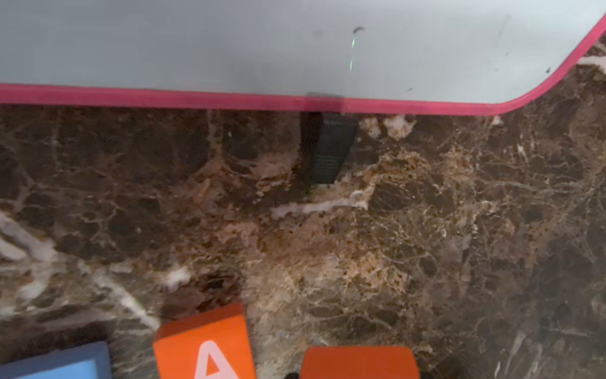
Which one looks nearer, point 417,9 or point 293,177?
point 417,9

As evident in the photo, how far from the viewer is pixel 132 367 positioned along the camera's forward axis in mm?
134

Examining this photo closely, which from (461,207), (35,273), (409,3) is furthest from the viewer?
(461,207)

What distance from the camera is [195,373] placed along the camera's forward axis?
124 millimetres

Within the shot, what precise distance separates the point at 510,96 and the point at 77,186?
6.74 inches

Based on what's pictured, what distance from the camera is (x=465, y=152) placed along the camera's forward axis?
164mm

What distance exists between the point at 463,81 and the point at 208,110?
0.10 meters

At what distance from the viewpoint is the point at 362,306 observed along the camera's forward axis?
0.15 meters

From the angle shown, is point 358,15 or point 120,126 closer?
point 358,15

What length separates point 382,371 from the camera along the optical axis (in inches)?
3.27

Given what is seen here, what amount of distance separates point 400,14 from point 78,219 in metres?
0.12

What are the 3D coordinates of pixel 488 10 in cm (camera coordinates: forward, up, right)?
(10.4, 5.4, 6.0)

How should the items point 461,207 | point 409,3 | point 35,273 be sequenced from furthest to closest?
point 461,207, point 35,273, point 409,3

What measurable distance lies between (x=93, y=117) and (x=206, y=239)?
0.06m

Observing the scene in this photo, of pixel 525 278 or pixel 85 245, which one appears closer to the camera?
pixel 85 245

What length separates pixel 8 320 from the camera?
128 millimetres

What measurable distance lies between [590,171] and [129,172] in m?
0.24

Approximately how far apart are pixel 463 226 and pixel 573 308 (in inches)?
3.64

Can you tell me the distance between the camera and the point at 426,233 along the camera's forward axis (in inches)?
6.25

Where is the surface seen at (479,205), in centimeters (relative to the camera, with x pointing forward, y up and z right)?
(16.5, -0.8, 9.1)

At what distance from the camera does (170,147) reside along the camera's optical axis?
137mm

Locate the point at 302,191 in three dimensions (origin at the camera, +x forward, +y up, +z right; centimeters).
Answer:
(14.7, -0.1, 0.1)

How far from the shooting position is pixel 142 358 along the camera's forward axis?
135 mm
